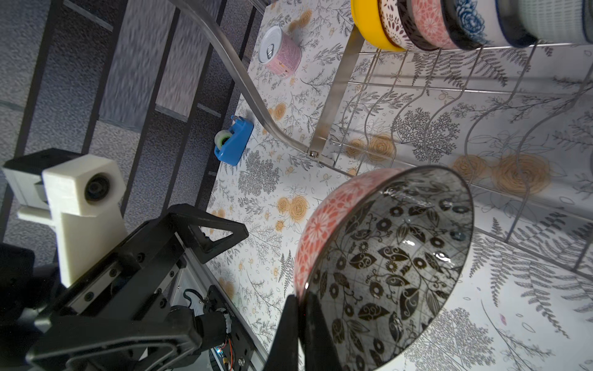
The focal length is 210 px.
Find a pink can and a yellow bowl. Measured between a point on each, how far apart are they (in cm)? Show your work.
Pink can: at (279, 49), depth ≈ 41.9 cm
Yellow bowl: at (367, 28), depth ≈ 23.7 cm
Difference in the image plane ≈ 15.0 cm
Depth difference = 41.9 - 23.7 = 18.2 cm
Straight-line distance = sqrt(difference in the image plane^2 + depth difference^2) = sqrt(15.0^2 + 18.2^2) = 23.6 cm
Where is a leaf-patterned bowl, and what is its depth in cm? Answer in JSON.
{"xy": [381, 280], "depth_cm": 15.1}
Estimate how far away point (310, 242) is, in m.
0.09
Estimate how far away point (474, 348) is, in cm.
20.4
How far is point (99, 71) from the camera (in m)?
0.45
